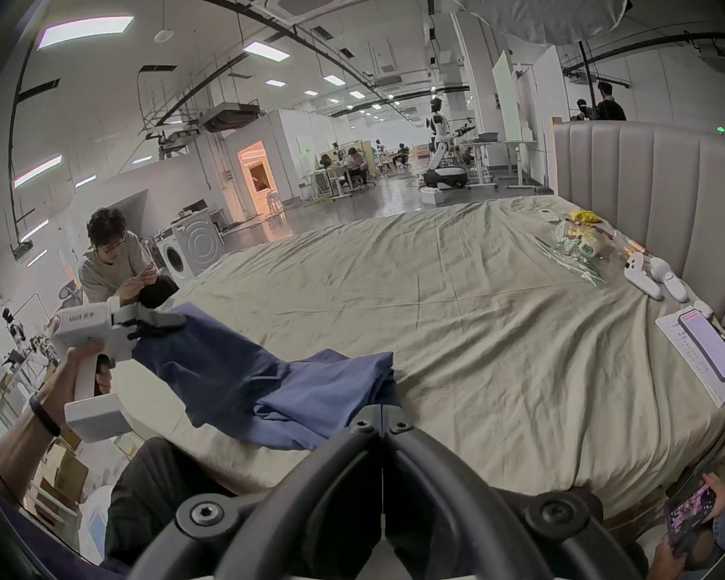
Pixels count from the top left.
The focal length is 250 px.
How far apart are the spot at (x=198, y=132) and the spot at (x=302, y=217) in real space, point to point? Round it. Straight-line distance, the spot at (x=198, y=132) to the spot at (x=302, y=217): 5.3m.
How far apart are the spot at (x=283, y=441) and the spot at (x=491, y=160) in real space, point to point? Round it. Straight-line distance, the spot at (x=283, y=441) to the spot at (x=491, y=160): 6.0m.
How far apart are the spot at (x=237, y=122) and the spot at (x=285, y=368) in real space, point to point? Round it. Straight-line distance, the spot at (x=237, y=122) to the spot at (x=285, y=368): 8.2m.
